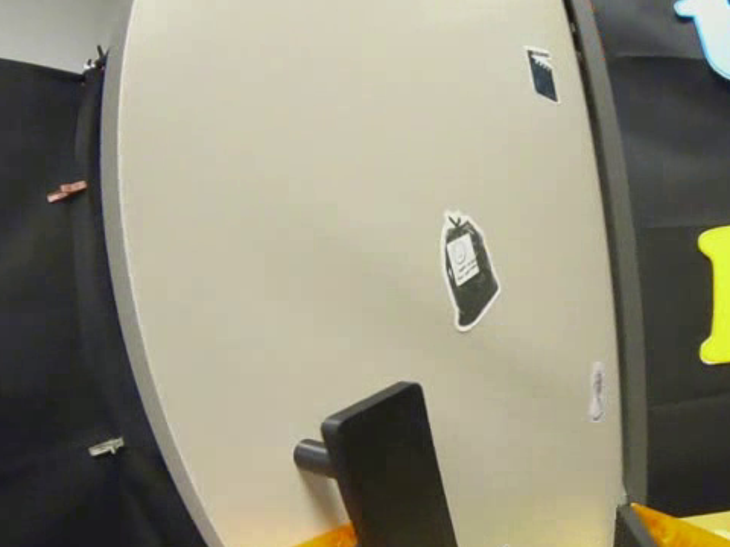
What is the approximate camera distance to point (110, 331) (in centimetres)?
109.1

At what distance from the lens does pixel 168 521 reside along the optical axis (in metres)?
1.093

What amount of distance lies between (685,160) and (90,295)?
131.5 centimetres

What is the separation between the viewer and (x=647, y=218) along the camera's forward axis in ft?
2.421

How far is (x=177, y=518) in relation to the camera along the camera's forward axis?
3.550ft

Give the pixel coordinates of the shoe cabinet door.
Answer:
(333, 198)

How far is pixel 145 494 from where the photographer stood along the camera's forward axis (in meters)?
1.102

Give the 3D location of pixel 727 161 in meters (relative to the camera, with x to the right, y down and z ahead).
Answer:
(0.595, -0.237, 0.663)

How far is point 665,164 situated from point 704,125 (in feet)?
0.377

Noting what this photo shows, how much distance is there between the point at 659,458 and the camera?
2.504 ft

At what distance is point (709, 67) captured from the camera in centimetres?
65.0

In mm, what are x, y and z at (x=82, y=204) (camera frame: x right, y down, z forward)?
(-736, -209, 1116)

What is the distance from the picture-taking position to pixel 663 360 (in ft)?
2.456
